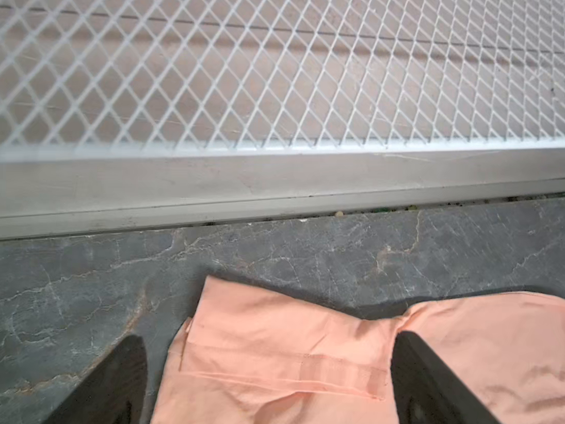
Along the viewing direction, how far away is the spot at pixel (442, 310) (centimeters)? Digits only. 42
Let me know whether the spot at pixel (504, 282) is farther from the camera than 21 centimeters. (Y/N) Y
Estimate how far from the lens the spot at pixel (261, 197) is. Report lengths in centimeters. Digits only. 41
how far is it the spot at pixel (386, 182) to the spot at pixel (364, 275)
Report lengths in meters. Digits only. 0.13
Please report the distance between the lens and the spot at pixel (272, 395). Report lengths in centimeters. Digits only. 34
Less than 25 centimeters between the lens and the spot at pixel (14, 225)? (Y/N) N
